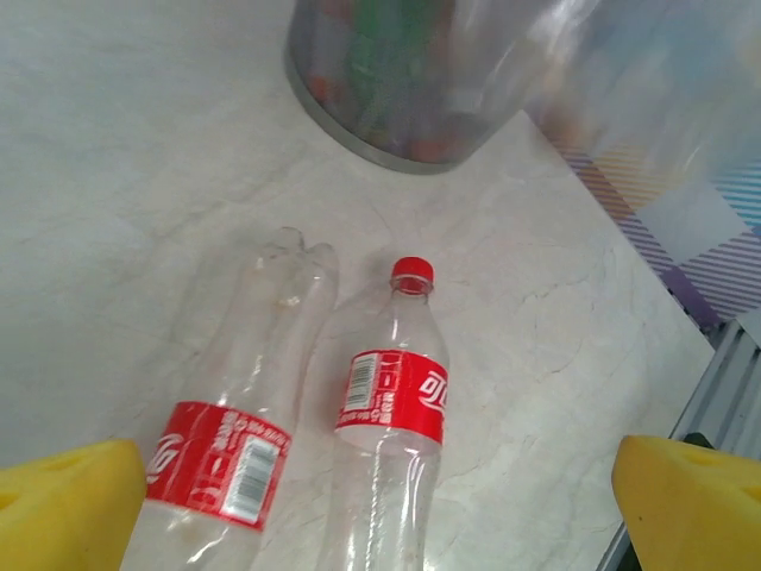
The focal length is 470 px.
> If the items were numbered upward starting from the bottom of the picture, which of the bottle near [389, 428] or the red cap near [410, 267] gets the larger number?
A. the bottle B. the red cap
B. the red cap
> Compared with the bottle near [389, 428], does the red cap near [410, 267] have more room between it and the photo's top edge?
A. yes B. no
B. no
